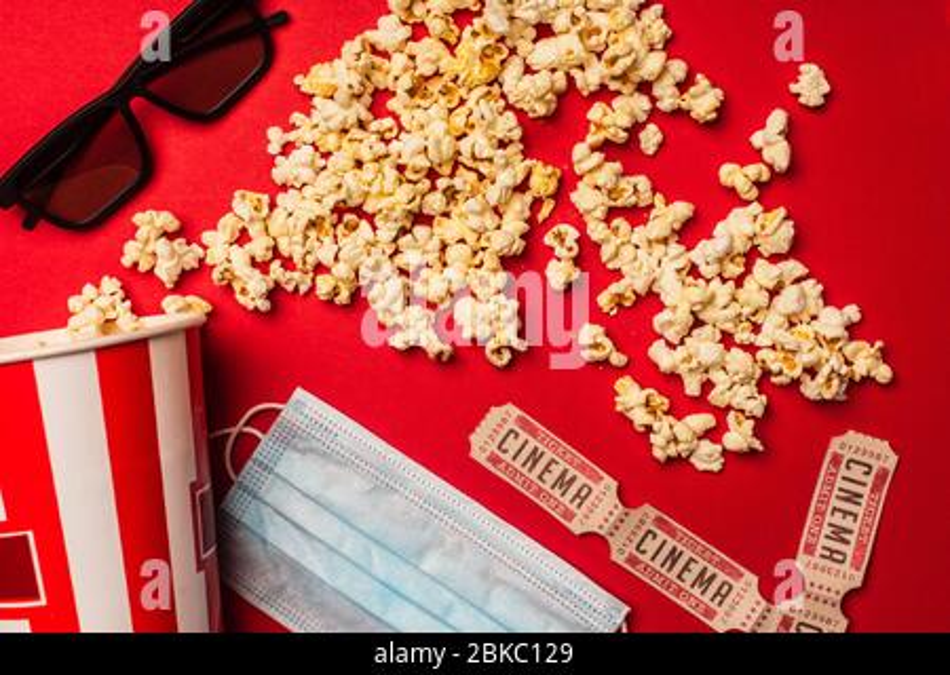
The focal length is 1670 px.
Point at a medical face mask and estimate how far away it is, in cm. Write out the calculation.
Pixel: (385, 543)
Edges: (233, 492), (617, 623)
Size in the image = sqrt((617 - 233)**2 + (623 - 492)**2) = 406 px
Actual size ~ 17.8 cm
Distance from the camera = focal length * actual size / size in the image = 1670 * 17.8 / 406 = 73.2 cm
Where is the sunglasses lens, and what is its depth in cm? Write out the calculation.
Pixel: (87, 169)
Edges: (43, 211), (131, 129)
Size in the image = sqrt((131 - 43)**2 + (211 - 129)**2) = 120 px
Actual size ~ 5.2 cm
Distance from the camera = focal length * actual size / size in the image = 1670 * 5.2 / 120 = 72.4 cm
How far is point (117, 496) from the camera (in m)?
0.655
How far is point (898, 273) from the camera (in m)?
0.739
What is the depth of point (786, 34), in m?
0.731
